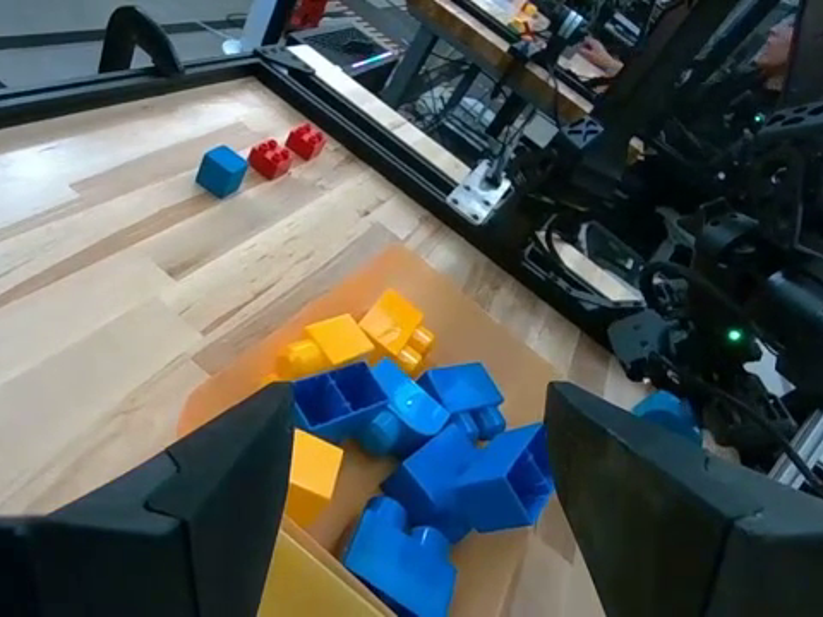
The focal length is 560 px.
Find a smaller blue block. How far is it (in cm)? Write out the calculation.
Location: (342, 400)
Endpoints: (329, 372), (349, 438)
Size in the image = √((349 - 329)² + (438 - 372)²) = 69 px
Physical size ≈ 4.2 cm
Depth = focal length · physical size / size in the image = 560 · 4.2 / 69 = 34.1 cm
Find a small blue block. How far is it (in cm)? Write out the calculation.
Location: (223, 168)
Endpoints: (211, 193), (232, 150)
Size in the image = √((232 - 211)² + (193 - 150)²) = 48 px
Physical size ≈ 4.2 cm
Depth = focal length · physical size / size in the image = 560 · 4.2 / 48 = 49.0 cm
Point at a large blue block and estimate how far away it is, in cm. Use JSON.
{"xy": [504, 482], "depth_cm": 30.0}
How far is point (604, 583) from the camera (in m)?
0.085
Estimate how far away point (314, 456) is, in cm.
28.5
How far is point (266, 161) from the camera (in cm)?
53.9
